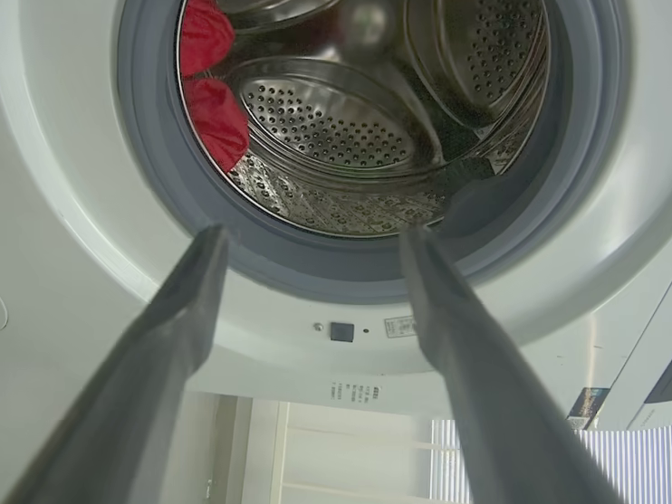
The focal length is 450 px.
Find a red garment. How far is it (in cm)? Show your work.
Position in the image: (214, 109)
Opposite edges: (195, 78), (240, 158)
Span in pixels = √((240 - 195)² + (158 - 78)²) = 92 px
True span ≈ 9.8 cm
Distance = focal length × true span / span in pixels = 450 × 9.8 / 92 = 47.9 cm
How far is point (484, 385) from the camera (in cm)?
7.0
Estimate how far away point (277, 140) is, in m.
0.757
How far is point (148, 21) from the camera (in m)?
0.297
